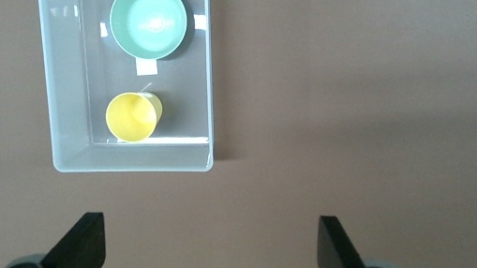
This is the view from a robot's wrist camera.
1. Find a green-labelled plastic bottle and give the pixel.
green-labelled plastic bottle not visible
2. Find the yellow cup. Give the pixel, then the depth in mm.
<131, 117>, 571 millimetres
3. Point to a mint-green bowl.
<149, 21>
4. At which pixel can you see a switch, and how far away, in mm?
not in frame
